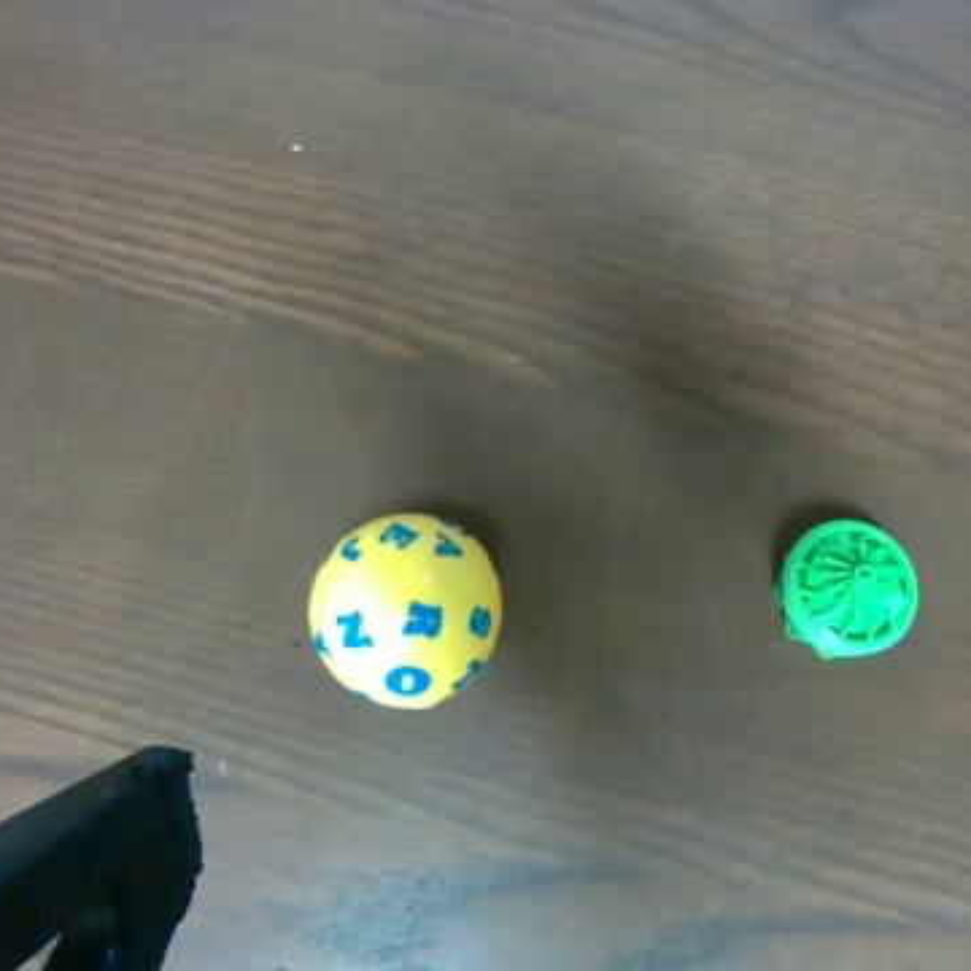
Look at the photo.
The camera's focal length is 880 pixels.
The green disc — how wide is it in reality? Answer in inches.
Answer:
roughly 2.0 inches
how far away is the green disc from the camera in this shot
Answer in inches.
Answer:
roughly 12.8 inches
